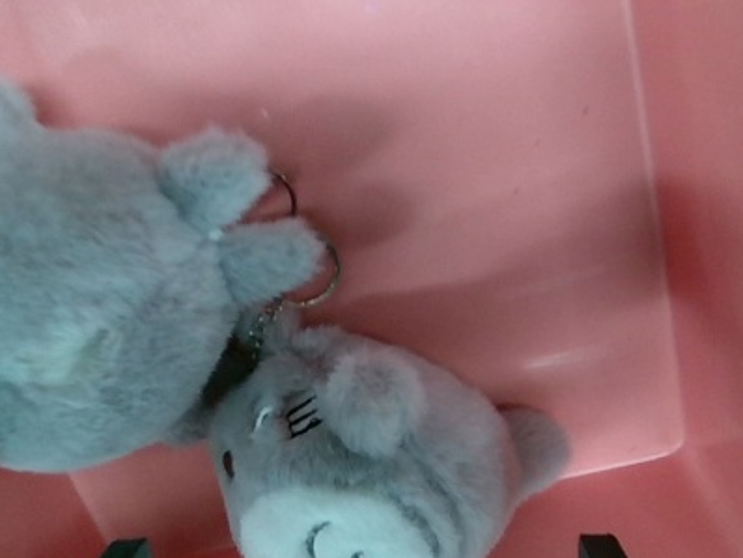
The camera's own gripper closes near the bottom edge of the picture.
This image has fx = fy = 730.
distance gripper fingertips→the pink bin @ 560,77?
approx. 13.5 centimeters
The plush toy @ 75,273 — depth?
approx. 16.0 centimeters
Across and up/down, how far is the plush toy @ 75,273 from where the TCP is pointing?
6.4 centimeters to the left; 6.3 centimeters up
